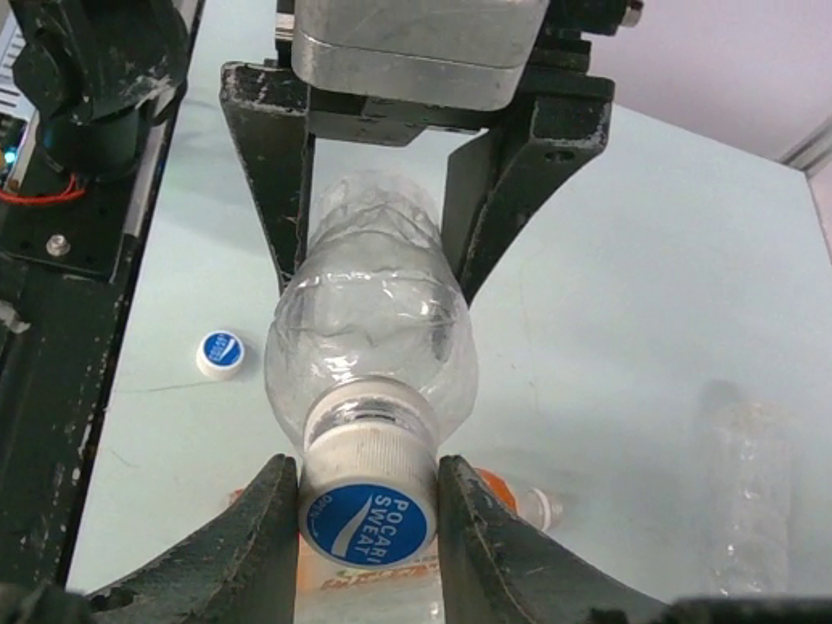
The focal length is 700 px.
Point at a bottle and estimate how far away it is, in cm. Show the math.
Position in the image: (372, 362)
Edges: (265, 387), (475, 354)
Span in the image = sqrt((475 - 265)**2 + (387 - 354)**2) = 213 px
Physical span ~ 5.7 cm
Distance = focal length * physical span / span in the image = 700 * 5.7 / 213 = 18.7 cm
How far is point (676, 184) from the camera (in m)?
0.73
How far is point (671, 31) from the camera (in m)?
0.71
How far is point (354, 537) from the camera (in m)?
0.14
